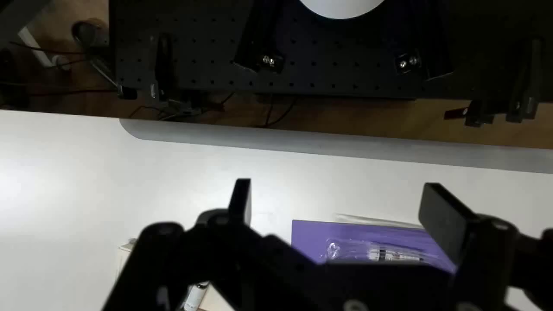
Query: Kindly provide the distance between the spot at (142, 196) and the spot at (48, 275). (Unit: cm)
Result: 27.3
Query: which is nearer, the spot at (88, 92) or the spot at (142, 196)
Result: spot at (142, 196)
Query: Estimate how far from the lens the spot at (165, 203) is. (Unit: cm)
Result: 57.5
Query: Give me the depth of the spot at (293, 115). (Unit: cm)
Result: 139.2
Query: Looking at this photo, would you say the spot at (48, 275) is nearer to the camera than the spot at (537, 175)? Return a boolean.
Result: False
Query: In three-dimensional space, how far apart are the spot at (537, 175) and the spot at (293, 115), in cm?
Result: 99.7
